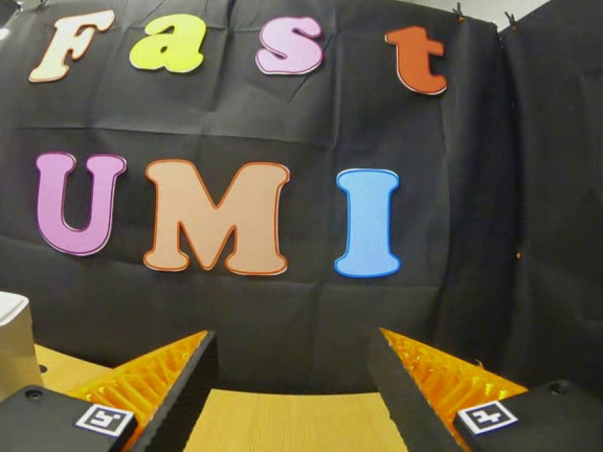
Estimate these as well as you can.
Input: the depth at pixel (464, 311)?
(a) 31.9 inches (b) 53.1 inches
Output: a
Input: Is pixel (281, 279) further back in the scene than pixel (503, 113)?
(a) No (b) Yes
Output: a
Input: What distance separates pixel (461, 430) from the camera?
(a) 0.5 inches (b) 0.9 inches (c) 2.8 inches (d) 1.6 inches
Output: c
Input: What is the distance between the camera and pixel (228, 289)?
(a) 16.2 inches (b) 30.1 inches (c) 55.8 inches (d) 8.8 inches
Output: b
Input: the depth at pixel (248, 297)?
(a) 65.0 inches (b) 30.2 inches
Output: b
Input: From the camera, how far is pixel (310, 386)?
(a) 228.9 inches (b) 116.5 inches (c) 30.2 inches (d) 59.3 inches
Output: c
